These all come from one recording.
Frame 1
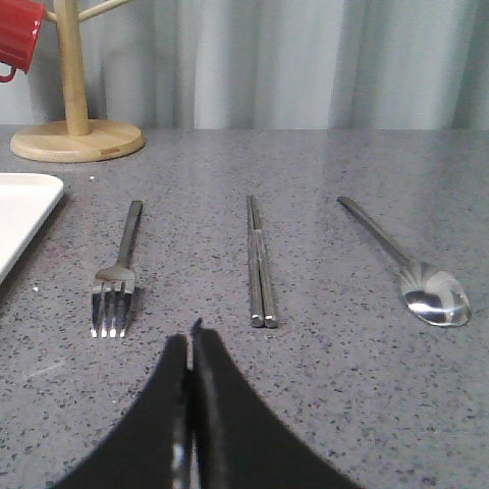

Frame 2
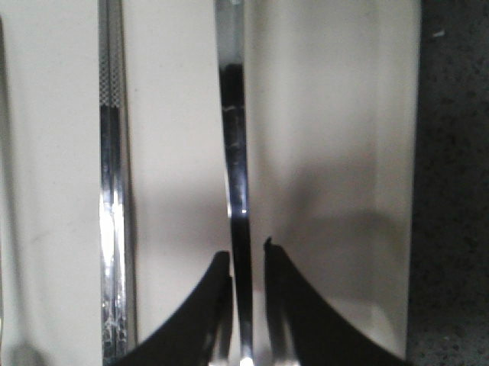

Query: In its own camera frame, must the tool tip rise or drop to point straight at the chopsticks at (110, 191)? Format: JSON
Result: {"value": "up"}
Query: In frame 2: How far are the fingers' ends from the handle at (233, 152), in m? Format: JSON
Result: {"value_m": 0.043}
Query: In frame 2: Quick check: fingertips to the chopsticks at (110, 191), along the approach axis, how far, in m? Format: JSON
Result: {"value_m": 0.031}
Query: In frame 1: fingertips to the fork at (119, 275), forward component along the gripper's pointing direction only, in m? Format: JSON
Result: {"value_m": 0.170}
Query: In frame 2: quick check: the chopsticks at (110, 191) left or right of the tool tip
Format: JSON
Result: {"value": "left"}
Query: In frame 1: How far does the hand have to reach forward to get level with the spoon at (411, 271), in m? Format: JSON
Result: {"value_m": 0.188}
